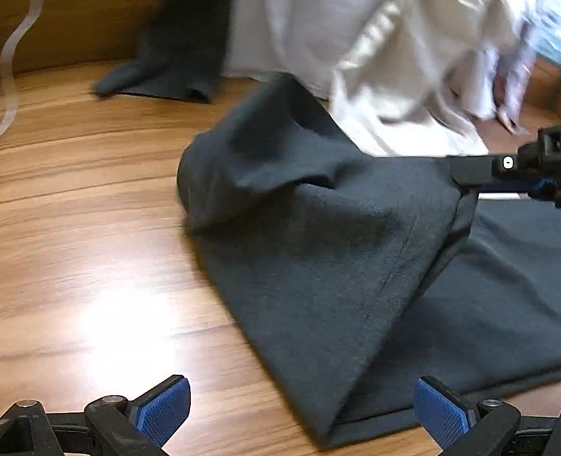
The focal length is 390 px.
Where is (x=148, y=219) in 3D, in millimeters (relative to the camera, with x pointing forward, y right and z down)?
(297, -103, -8)

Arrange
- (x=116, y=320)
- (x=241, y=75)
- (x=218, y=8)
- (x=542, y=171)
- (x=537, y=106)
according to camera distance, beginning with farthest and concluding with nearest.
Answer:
(x=537, y=106) > (x=241, y=75) > (x=218, y=8) > (x=116, y=320) > (x=542, y=171)

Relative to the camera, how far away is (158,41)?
1.409 feet

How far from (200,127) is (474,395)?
0.350 m

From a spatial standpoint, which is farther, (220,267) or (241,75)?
(241,75)

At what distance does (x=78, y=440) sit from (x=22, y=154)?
1.107 feet

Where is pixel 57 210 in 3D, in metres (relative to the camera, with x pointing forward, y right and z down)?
(0.283, -0.181, -0.019)

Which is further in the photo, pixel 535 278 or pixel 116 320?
pixel 535 278

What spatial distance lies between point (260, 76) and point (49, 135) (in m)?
0.265

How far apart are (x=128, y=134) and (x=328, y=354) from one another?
0.285 meters

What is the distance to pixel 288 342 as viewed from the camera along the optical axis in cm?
22.7

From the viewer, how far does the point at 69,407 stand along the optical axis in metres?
0.187

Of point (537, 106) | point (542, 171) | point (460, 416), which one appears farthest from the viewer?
point (537, 106)

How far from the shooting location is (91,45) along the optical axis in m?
0.439

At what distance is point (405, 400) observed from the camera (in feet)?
0.744

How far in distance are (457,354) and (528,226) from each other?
8.96 inches

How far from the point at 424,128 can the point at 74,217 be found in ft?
1.385

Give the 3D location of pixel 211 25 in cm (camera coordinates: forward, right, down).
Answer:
(42.7, -8.6, -24.6)

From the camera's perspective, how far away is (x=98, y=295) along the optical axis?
0.795 ft

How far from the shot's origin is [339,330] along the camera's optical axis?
21.4 centimetres

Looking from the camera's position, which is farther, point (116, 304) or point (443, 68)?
point (443, 68)

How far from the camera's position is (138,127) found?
14.72 inches

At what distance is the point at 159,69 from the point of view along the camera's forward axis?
43.2 cm
